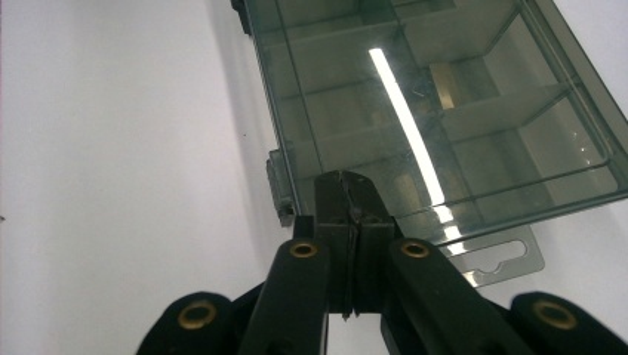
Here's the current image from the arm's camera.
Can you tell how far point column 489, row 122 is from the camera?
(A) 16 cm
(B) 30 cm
(A) 16 cm
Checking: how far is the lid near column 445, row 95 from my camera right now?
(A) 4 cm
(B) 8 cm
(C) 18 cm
(C) 18 cm
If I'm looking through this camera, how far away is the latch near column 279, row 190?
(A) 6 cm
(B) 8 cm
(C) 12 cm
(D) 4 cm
(C) 12 cm
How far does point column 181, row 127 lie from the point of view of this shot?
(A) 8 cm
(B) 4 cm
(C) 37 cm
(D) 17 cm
(D) 17 cm
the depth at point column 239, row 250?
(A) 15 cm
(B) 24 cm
(A) 15 cm
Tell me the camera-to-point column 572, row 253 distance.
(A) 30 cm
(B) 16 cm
(B) 16 cm
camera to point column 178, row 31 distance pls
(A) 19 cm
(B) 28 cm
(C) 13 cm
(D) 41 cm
(A) 19 cm
